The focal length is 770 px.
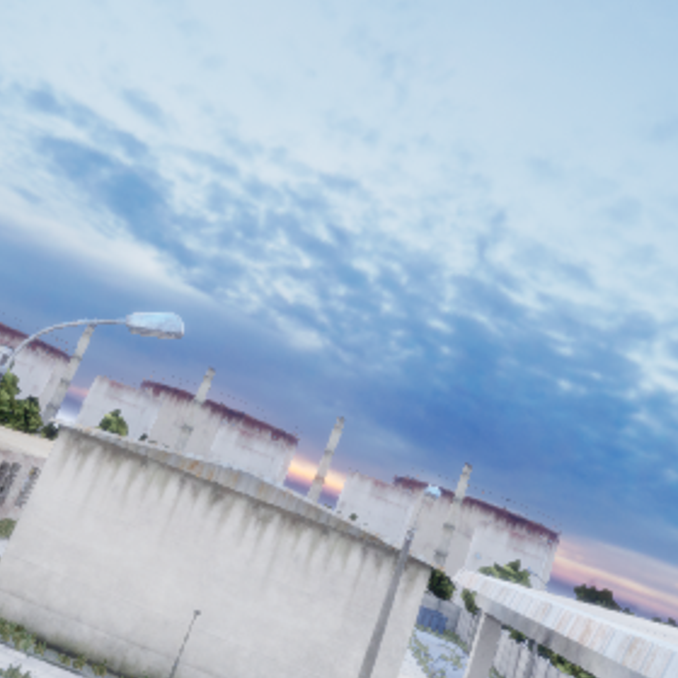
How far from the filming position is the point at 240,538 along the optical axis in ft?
105

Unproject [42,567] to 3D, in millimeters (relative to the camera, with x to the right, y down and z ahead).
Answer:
(-11853, 9100, 31735)

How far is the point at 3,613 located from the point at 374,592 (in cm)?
1462

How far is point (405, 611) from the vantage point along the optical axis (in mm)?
31693

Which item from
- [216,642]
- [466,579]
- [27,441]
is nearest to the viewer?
[466,579]

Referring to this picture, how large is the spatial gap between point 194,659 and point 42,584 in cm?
677

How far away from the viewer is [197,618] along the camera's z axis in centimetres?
3146

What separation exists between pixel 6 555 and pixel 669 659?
30.4 metres

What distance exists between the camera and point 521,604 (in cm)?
1134

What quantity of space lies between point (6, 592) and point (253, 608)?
32.1 ft

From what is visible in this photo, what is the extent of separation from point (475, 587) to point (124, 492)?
69.7 feet

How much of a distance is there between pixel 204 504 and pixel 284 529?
3432 millimetres

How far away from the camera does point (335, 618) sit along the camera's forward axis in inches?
1243

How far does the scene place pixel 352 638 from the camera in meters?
31.4

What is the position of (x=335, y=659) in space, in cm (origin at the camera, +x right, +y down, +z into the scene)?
(-13, 1251, 3124)

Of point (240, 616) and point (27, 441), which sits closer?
point (240, 616)

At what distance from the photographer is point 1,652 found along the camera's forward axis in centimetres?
2829

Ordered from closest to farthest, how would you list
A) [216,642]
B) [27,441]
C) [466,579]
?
1. [466,579]
2. [216,642]
3. [27,441]

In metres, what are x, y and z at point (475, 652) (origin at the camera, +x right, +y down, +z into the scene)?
(2.71, 6.18, 15.77)

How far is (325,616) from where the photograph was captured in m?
31.6

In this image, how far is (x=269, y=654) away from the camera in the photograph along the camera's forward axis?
102 ft

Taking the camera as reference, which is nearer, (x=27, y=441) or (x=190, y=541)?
(x=190, y=541)
